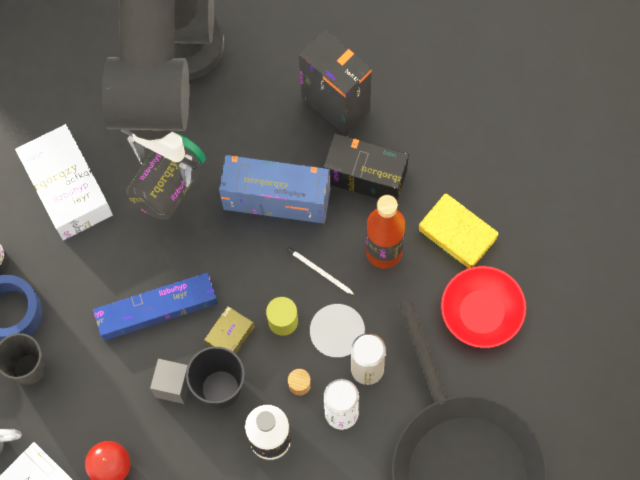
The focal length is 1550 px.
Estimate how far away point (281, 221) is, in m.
2.575
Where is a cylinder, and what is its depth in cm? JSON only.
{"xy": [299, 382], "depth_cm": 245.4}
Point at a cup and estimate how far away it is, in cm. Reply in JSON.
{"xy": [215, 376], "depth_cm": 249.1}
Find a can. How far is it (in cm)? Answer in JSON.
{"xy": [367, 358], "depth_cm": 236.2}
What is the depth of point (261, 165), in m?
2.502
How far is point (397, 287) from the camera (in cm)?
253.6
